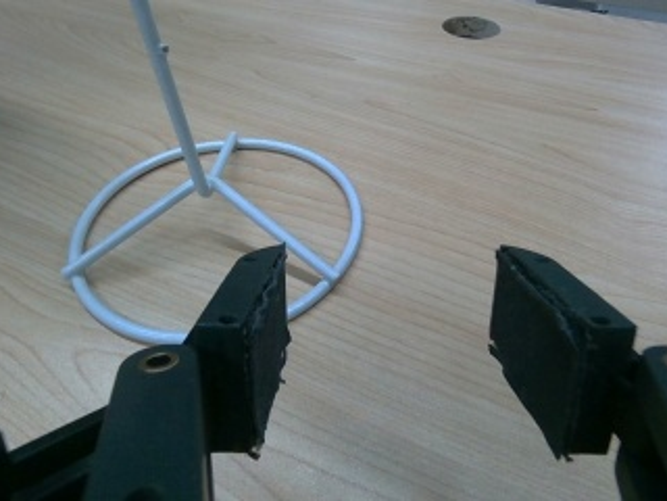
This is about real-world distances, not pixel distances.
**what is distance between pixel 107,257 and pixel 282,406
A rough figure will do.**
4 inches or so.

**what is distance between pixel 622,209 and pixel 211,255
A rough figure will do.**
8 inches or so.

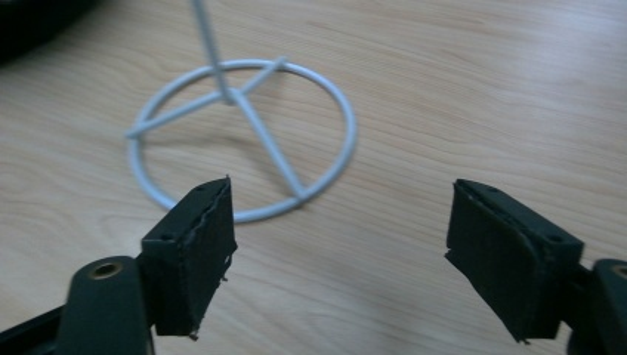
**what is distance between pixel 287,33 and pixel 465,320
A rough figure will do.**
9 inches or so.

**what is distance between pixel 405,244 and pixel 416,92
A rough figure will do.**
5 inches or so.

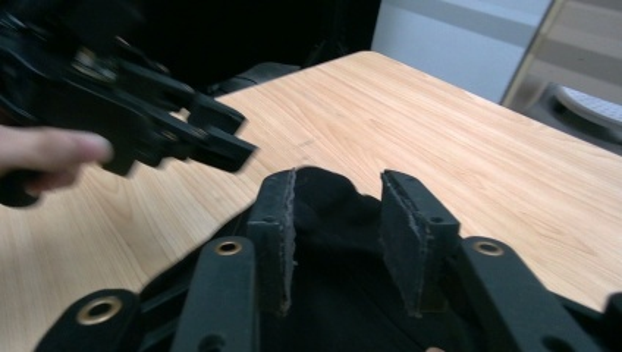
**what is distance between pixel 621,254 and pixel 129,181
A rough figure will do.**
17 inches or so.

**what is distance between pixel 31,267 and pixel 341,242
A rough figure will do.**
9 inches or so.

